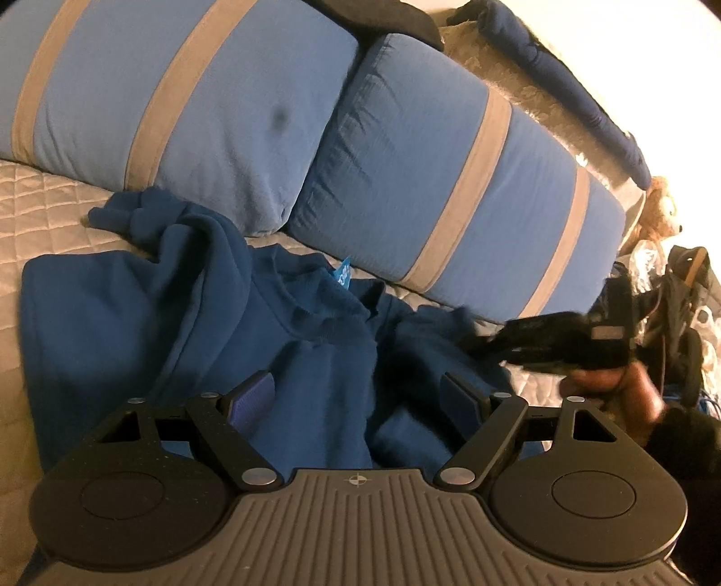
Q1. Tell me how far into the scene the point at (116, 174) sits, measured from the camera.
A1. about 29.1cm

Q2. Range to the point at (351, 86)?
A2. about 34.8cm

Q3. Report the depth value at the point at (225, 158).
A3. about 31.5cm

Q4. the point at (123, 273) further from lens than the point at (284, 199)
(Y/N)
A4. N

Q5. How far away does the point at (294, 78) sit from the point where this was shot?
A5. about 30.9cm

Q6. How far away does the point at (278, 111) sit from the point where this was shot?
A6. about 31.6cm

